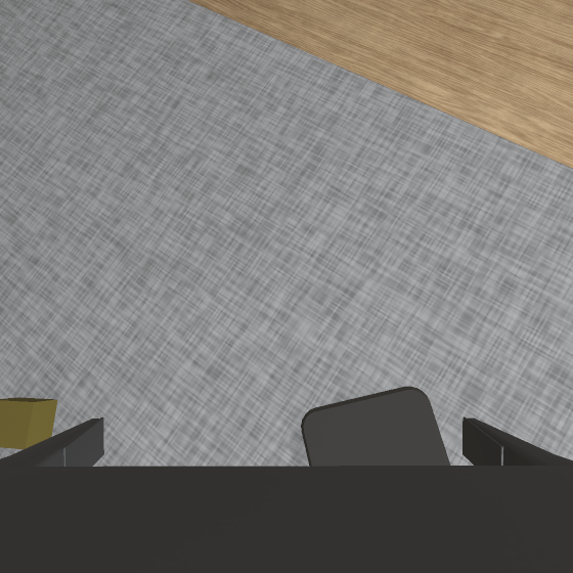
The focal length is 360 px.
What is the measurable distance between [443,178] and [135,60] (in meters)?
0.243

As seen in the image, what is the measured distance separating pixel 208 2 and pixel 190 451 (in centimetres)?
181.7

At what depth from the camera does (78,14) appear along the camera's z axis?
291mm

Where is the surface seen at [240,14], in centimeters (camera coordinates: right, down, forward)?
(-18.4, -109.6, 143.3)

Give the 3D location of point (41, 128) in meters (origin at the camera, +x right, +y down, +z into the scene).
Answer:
(-0.186, -0.120, 0.270)

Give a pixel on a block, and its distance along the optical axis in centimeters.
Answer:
(26, 422), 20.0 centimeters

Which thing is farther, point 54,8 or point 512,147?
point 54,8

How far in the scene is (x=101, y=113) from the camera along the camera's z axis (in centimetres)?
26.5

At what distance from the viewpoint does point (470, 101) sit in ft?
3.961

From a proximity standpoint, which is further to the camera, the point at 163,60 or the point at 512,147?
the point at 163,60

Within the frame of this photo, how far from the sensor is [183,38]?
270 millimetres

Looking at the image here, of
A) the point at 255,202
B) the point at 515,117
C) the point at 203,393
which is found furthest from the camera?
the point at 515,117

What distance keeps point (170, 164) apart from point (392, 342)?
188 millimetres

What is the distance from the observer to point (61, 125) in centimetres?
26.8

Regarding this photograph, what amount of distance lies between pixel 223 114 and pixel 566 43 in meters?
1.548

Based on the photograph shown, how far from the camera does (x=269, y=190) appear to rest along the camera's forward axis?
0.758 ft

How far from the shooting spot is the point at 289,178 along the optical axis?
0.231 meters

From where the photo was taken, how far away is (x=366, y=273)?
0.689 ft
